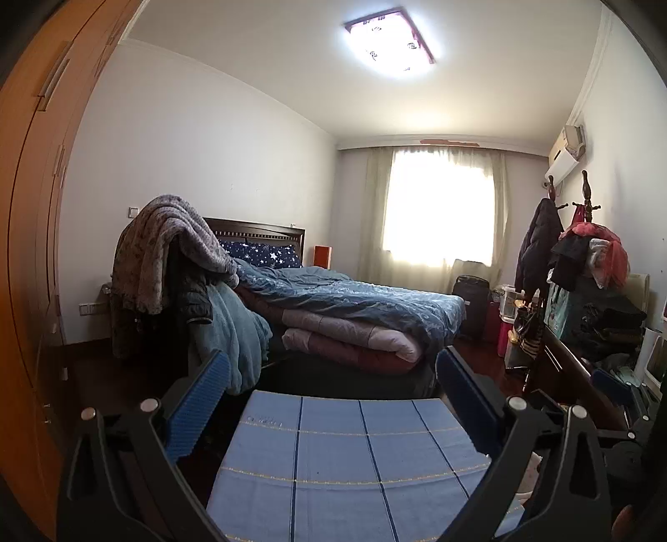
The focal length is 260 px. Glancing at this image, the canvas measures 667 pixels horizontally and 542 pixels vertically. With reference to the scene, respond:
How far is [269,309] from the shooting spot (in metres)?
1.146

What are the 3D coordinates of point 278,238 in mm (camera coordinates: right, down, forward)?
(-674, -466, 3000)

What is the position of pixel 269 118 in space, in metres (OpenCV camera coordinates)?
(-0.766, -1.880, 2.554)

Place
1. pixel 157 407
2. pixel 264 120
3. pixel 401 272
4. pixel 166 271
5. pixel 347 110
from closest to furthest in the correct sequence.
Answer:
pixel 157 407 → pixel 166 271 → pixel 264 120 → pixel 347 110 → pixel 401 272

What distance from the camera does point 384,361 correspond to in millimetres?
829

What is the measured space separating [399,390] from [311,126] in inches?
138.72

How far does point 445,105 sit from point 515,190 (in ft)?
4.692

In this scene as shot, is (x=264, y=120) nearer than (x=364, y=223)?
Yes

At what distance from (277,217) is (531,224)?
266.2cm

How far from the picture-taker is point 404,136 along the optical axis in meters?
3.193

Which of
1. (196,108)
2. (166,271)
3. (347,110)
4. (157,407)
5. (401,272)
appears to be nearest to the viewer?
(157,407)

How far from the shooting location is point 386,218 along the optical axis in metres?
3.528

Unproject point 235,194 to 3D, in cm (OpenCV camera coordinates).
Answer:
(-102.2, -85.1, 240.7)

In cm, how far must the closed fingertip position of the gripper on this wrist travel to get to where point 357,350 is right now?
80.7

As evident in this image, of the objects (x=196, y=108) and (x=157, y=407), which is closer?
(x=157, y=407)

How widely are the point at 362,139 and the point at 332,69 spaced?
1.753 metres

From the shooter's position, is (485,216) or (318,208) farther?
(318,208)

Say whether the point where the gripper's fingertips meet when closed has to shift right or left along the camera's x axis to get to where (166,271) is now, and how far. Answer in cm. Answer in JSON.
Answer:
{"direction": "left", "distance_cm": 49.1}

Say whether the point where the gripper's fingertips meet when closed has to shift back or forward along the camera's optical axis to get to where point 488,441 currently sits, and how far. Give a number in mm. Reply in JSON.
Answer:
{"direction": "back", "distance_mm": 62}

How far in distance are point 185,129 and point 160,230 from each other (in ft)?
6.136

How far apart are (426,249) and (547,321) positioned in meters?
2.181

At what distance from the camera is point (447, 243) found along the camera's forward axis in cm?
311.6

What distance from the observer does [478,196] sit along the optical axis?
284.0 centimetres

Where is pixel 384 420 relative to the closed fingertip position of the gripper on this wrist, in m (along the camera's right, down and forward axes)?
(0.135, 0.348, 0.467)

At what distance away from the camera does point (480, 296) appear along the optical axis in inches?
104.49

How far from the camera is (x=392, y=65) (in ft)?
5.132

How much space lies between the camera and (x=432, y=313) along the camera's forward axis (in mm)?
888
